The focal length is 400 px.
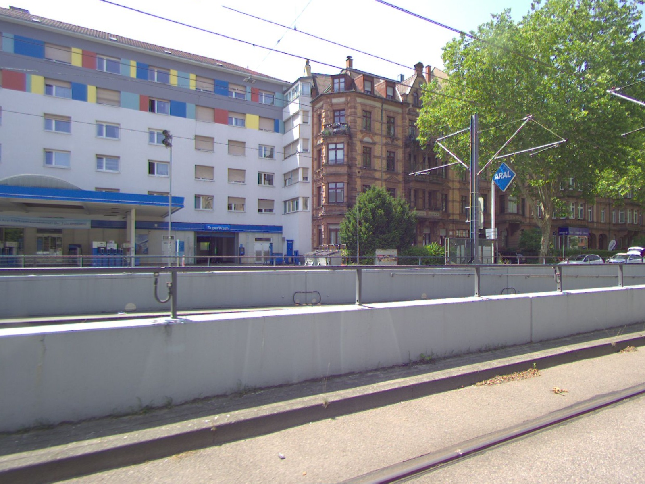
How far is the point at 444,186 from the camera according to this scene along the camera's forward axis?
42783mm

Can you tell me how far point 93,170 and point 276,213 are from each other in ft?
55.8

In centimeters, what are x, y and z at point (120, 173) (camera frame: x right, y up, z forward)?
(-1796, 590, 3637)

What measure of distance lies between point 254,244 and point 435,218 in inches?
751

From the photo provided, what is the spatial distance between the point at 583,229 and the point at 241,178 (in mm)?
46025

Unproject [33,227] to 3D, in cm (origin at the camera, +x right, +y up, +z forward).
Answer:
(-2350, 114, 3354)

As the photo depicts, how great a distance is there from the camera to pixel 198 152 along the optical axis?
39.5 m

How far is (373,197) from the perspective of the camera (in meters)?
31.6

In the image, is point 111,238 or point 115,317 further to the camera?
point 111,238

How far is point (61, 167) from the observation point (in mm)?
34355

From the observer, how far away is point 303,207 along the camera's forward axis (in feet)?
132

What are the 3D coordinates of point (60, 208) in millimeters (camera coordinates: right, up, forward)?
(-21469, 2654, 33714)

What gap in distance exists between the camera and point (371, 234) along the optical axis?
31034mm

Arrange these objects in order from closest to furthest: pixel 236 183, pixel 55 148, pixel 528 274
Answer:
pixel 528 274 → pixel 55 148 → pixel 236 183

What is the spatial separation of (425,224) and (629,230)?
41.2m

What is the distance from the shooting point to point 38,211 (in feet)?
110

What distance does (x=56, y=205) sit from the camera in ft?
107

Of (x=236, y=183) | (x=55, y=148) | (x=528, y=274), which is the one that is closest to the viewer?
(x=528, y=274)

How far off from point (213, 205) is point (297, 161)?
30.7 ft

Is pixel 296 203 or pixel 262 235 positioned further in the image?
pixel 262 235

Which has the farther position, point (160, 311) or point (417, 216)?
point (417, 216)

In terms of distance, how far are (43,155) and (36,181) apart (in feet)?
38.8

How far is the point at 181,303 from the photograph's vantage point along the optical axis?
1096 cm
